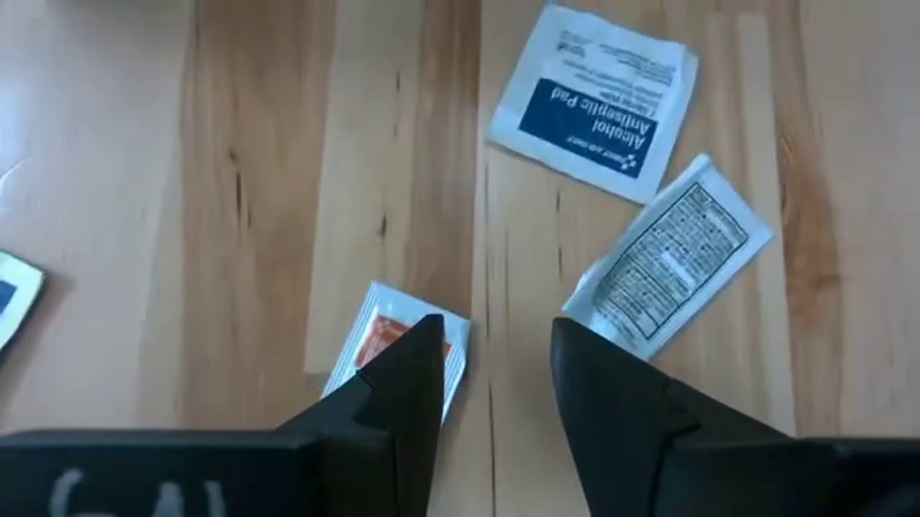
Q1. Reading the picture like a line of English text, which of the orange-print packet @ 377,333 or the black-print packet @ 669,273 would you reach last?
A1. the black-print packet

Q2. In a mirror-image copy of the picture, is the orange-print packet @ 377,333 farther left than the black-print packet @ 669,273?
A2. no

